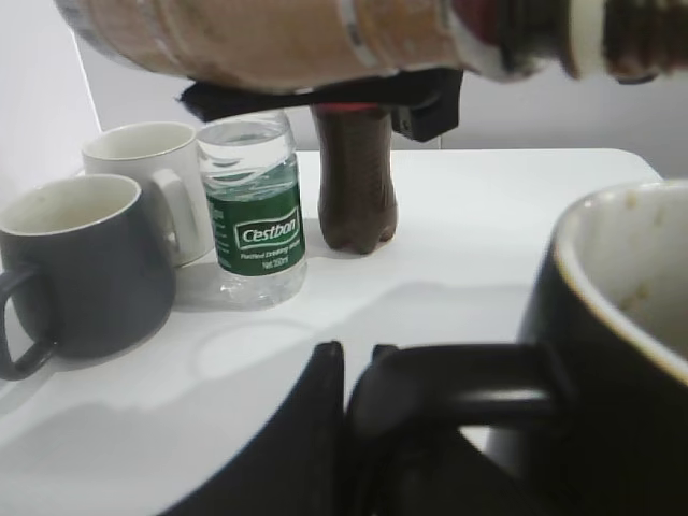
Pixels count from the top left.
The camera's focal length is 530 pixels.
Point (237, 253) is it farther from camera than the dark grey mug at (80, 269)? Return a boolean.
True
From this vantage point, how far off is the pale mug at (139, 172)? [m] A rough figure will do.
0.35
